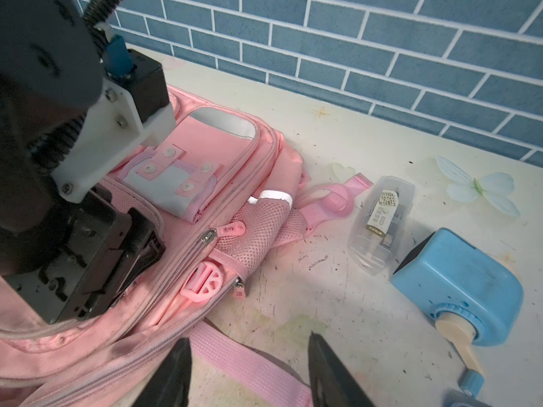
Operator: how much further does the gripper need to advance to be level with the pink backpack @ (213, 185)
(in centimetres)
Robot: 17.2 cm
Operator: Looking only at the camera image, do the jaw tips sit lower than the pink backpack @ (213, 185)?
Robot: yes
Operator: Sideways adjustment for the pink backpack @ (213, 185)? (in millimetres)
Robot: left 31 mm
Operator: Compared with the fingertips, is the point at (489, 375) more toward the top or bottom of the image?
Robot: bottom
